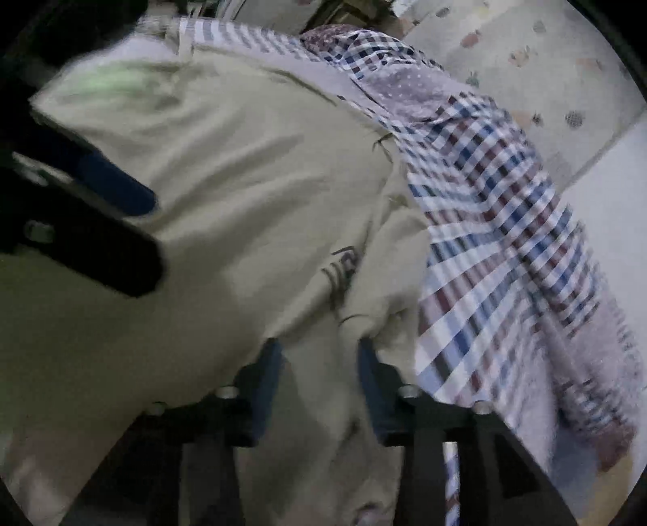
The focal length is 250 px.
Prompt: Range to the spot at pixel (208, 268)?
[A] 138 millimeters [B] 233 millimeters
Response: A

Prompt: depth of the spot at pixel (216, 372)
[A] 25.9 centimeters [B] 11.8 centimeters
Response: B

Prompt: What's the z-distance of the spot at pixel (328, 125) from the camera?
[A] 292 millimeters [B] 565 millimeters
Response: A

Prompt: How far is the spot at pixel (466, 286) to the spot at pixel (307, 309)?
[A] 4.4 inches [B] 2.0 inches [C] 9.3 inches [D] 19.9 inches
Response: C

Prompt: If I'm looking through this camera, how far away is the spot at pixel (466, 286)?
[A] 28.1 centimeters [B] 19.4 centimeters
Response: A

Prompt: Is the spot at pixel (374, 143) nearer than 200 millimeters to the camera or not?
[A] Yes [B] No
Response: B

